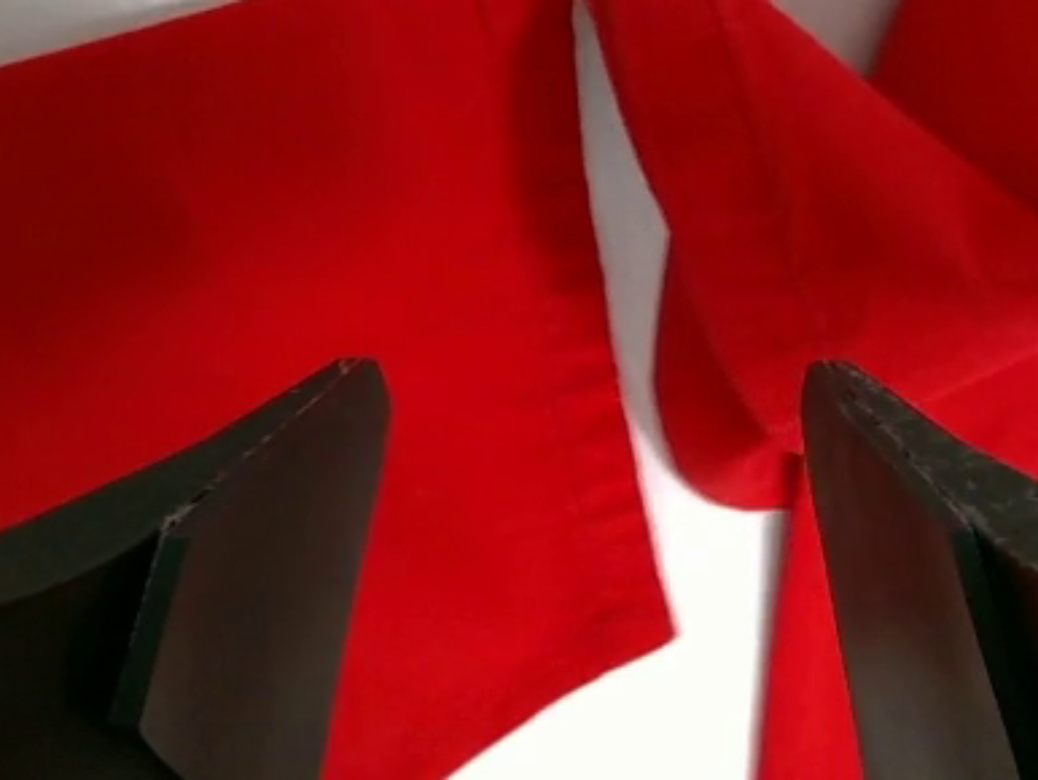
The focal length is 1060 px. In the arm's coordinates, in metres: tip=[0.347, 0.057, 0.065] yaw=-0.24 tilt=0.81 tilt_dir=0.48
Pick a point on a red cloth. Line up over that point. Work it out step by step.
Red cloth: pixel (44, 267)
Going straight down, the gripper lands at: (403, 262)
Gap right in the picture ≈ -0.056 m
Gap up in the picture ≈ 0.015 m
Picture right, in the arm's axes = (cos(yaw), sin(yaw)) = (cos(-0.24), sin(-0.24)) = (0.971, -0.238)
Picture up, in the arm's axes = (-sin(yaw), cos(yaw)) = (0.238, 0.971)
Move = gap right × picture right + gap up × picture up = -0.056 × (0.971, -0.238) + 0.015 × (0.238, 0.971) = (-0.051, 0.028) m
New position = tip + move = (0.347, 0.057) + (-0.051, 0.028) = (0.296, 0.085) m
Length of the move = √((-0.051)² + 0.028²) = 0.058 m
Lined up before the move (within 0.02 m)? 0.058 ≥ 0.02, so no
